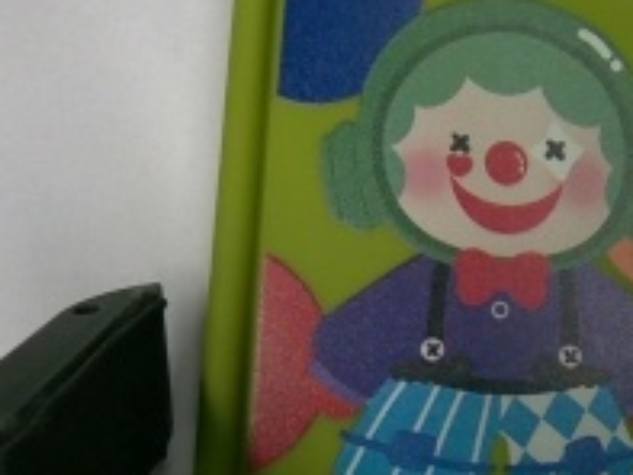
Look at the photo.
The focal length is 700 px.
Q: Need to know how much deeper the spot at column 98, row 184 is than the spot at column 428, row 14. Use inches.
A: Around 0.9 inches.
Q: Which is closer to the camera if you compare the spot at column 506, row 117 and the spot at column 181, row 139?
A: The spot at column 506, row 117.
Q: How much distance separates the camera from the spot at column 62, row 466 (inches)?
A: Around 2.5 inches.
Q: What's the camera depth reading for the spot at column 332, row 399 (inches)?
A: Around 3.2 inches.
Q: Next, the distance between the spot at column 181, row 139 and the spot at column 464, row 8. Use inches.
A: Around 1.9 inches.
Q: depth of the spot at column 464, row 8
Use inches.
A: Around 3.4 inches.
